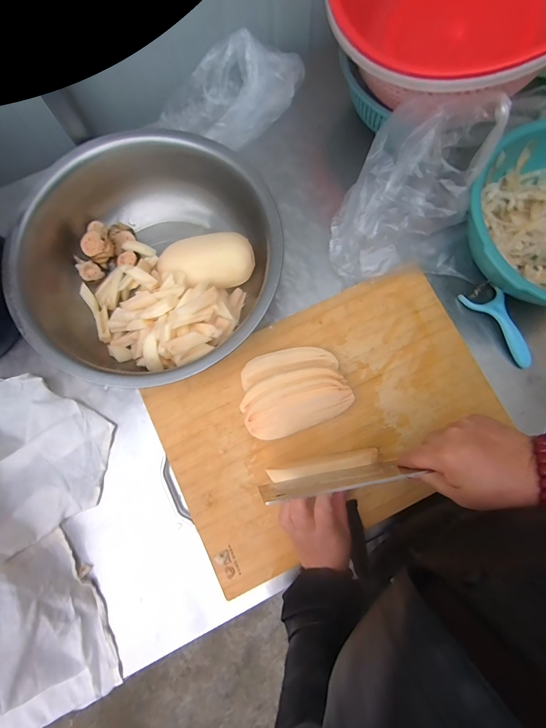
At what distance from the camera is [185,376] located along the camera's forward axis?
0.404 metres

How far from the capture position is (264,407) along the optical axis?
1.435ft

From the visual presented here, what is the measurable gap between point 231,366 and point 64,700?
510mm

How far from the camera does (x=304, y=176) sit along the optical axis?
56.4cm

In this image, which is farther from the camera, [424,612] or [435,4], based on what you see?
[435,4]

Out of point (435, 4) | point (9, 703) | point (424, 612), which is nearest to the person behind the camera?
point (424, 612)

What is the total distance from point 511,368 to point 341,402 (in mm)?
291

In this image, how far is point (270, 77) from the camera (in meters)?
0.566

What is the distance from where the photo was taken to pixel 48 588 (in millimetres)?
432

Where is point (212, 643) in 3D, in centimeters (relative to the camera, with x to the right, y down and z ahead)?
(-21.1, 97.6, 112.9)

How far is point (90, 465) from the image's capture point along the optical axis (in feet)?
1.599

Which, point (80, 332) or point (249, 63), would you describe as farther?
point (249, 63)

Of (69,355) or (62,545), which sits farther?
(62,545)

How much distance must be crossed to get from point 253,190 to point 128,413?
1.236 ft

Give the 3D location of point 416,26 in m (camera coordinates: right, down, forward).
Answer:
(0.229, -0.538, 0.516)

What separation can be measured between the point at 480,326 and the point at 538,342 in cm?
9.8

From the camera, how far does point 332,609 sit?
0.369m

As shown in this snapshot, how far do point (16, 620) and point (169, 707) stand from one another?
107.6 centimetres

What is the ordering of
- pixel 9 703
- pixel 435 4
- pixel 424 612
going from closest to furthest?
pixel 424 612, pixel 9 703, pixel 435 4

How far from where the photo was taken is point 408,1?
515 mm

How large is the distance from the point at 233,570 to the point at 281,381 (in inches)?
10.61

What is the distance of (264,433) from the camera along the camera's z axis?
17.46 inches

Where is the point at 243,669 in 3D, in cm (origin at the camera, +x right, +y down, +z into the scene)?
(-10.1, 104.9, 111.2)
